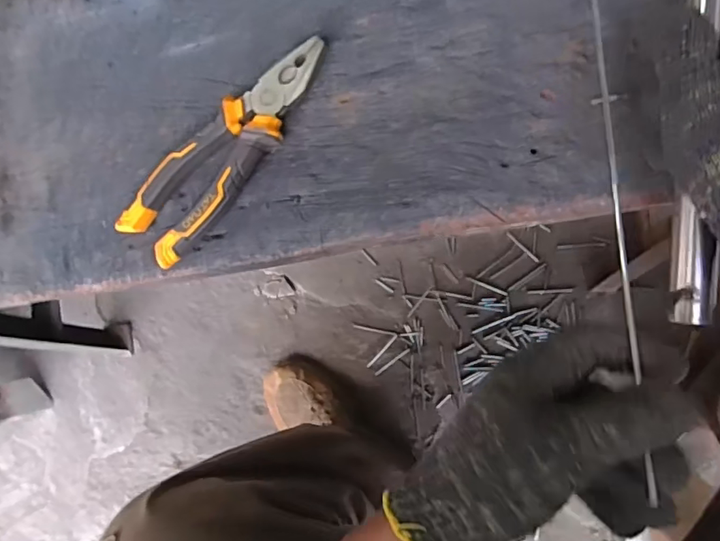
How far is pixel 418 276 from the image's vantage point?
30.11 inches

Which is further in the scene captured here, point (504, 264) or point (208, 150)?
point (504, 264)

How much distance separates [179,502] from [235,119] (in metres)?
0.259

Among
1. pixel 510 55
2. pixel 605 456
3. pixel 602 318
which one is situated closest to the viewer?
pixel 605 456

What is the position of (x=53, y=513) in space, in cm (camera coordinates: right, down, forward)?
(-49.4, 39.2, 85.5)

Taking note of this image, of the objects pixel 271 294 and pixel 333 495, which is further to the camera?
pixel 271 294

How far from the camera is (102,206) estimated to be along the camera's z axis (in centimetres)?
41.1

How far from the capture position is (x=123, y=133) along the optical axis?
41.0 centimetres

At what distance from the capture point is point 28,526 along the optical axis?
0.860 metres

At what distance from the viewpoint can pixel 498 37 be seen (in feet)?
1.178

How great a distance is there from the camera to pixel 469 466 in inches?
9.46

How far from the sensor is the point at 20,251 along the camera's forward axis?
0.422m

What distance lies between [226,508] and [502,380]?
205 mm

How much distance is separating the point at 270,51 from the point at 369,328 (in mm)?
475

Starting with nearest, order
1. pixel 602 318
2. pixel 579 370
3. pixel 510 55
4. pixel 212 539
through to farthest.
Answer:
pixel 579 370, pixel 212 539, pixel 510 55, pixel 602 318

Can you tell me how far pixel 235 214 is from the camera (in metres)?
0.390

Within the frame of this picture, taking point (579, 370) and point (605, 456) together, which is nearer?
point (605, 456)

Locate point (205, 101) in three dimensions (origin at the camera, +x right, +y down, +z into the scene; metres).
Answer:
(-0.116, -0.128, 0.401)

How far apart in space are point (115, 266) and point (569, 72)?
360 mm

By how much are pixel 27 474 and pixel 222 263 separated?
2.360ft

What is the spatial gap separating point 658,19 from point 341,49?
8.53 inches

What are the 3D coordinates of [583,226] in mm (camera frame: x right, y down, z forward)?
(318, -62, 717)

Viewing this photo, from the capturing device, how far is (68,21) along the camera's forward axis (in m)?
0.420
